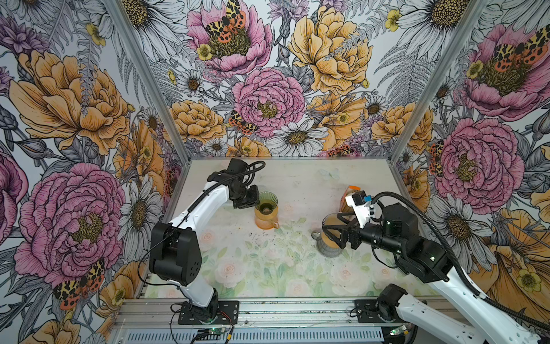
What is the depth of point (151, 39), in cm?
82.5
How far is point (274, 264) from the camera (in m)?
0.863
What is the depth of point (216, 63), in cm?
89.7
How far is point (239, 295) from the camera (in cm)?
78.7
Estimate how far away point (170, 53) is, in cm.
86.3
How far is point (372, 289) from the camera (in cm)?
80.8
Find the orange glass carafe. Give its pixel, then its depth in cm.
(265, 224), 96.0 cm
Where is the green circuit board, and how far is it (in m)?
(394, 332), 0.722 m
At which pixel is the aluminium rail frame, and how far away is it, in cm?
(329, 320), 74.1 cm
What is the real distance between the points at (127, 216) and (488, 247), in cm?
125.4
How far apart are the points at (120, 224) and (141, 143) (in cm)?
33.2
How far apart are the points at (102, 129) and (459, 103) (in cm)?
126.3
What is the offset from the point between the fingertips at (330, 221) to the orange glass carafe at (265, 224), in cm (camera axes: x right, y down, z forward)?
-22.0, 7.3, 29.4
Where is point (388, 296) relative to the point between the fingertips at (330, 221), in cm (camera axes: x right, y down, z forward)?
17.7, 22.9, 0.1
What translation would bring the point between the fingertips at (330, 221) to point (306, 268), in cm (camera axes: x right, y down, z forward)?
-5.4, 22.1, 18.7
